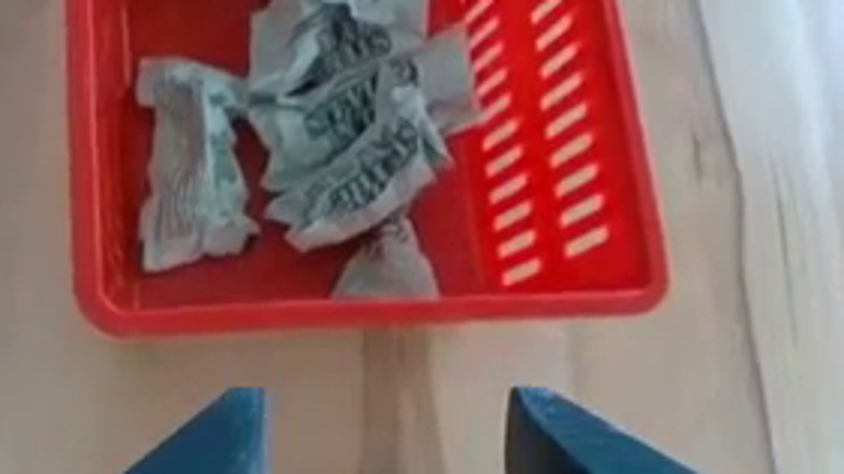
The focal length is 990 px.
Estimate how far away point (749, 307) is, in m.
0.26
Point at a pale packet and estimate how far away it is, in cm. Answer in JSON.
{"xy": [196, 223], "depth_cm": 21.6}
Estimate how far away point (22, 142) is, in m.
0.23
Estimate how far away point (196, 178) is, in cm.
21.6
